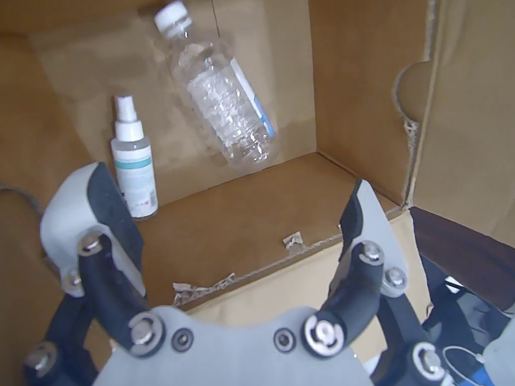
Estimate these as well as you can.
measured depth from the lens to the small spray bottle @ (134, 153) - 248 millimeters.
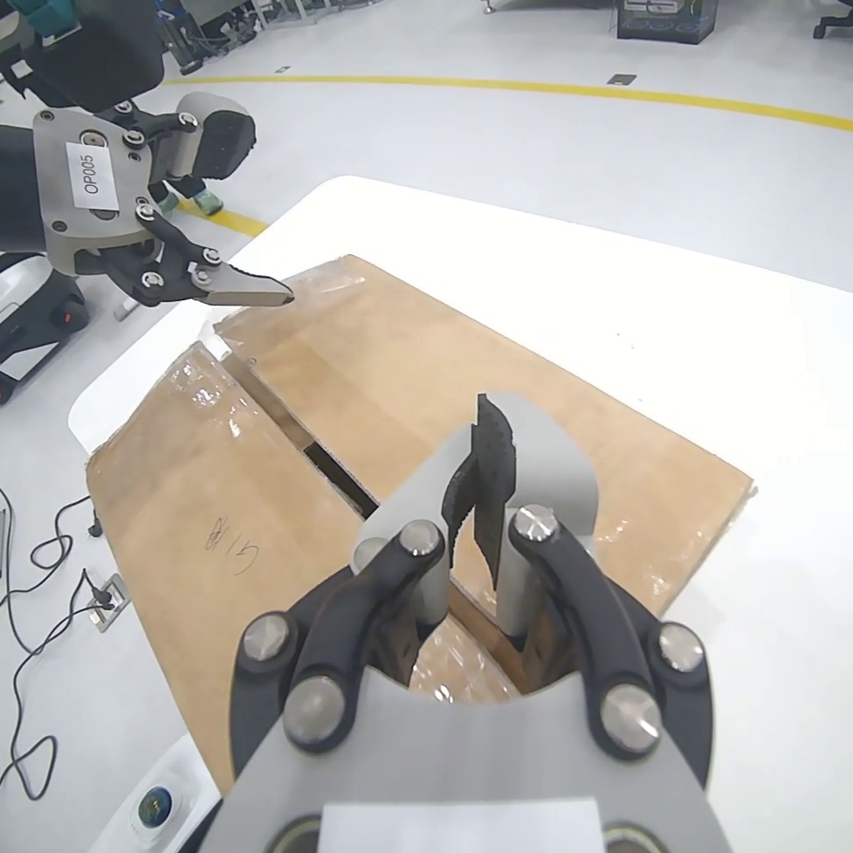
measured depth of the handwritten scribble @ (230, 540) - 206 millimeters.
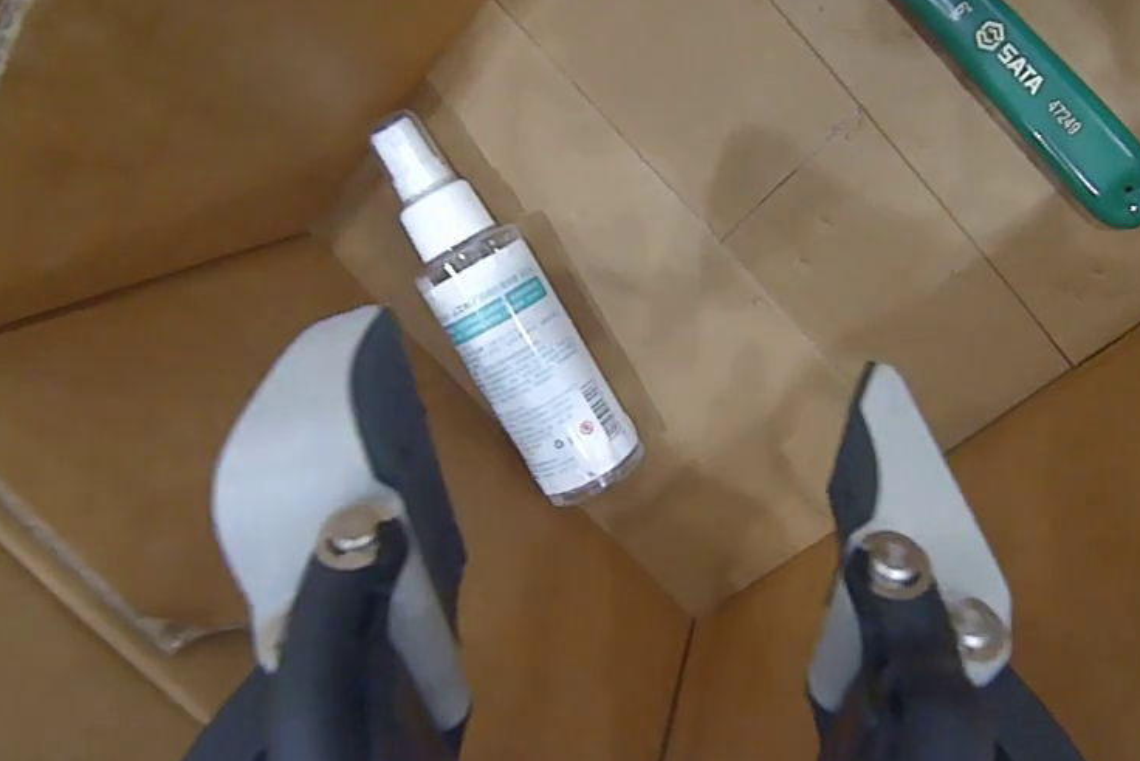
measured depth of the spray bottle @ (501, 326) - 242 millimeters.
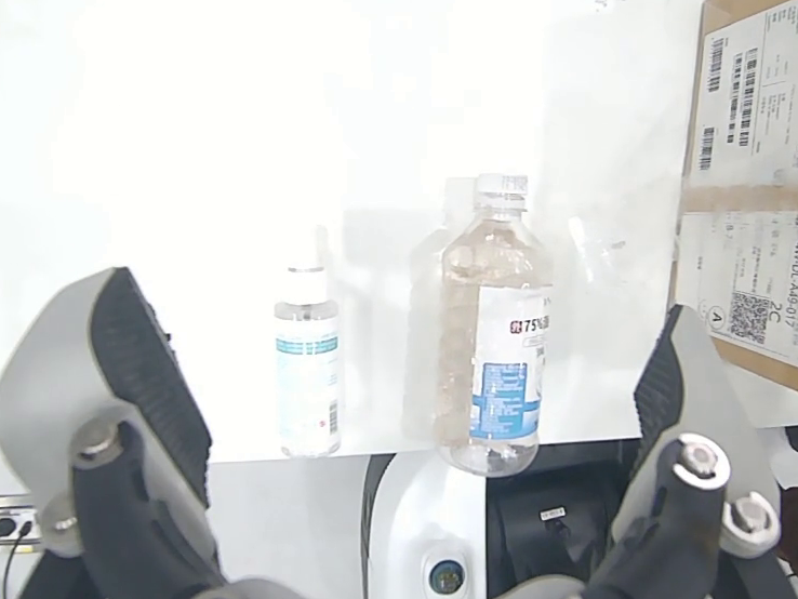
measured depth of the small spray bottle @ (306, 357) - 302 millimeters.
